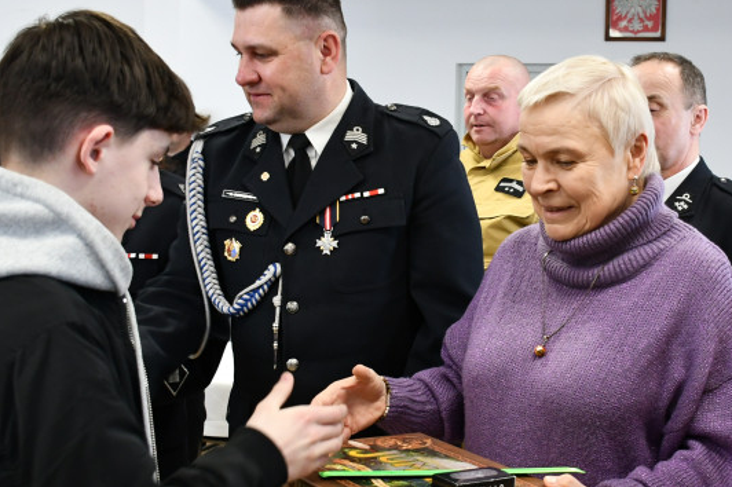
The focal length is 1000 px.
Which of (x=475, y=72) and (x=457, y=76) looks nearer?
(x=475, y=72)

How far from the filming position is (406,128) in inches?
86.2

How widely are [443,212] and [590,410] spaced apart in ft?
2.37

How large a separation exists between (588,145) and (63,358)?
88cm

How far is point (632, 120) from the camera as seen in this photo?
157 centimetres

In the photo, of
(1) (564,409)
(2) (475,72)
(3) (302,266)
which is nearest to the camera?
(1) (564,409)

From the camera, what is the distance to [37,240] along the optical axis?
1122 millimetres

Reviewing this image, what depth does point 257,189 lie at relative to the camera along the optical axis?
2.16 meters

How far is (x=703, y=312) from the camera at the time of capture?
4.82ft

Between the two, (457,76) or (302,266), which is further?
(457,76)

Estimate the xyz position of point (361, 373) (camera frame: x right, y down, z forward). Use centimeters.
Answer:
(-1, 22, 168)

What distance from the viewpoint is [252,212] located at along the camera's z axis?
2.15m

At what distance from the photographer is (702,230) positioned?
2427 millimetres

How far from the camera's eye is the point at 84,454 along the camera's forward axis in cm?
101

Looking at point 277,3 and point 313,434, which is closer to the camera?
point 313,434

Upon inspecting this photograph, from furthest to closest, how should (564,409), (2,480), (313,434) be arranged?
(564,409) → (313,434) → (2,480)

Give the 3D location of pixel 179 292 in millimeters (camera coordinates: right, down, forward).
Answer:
(-397, 105, 2194)

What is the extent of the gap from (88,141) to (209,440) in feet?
14.0

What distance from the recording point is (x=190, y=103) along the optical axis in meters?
1.29

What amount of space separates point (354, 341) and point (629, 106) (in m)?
0.78

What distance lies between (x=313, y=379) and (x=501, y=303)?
0.52 m

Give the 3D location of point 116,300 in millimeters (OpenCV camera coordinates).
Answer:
(-294, 68, 1218)

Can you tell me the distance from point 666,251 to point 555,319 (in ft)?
0.69
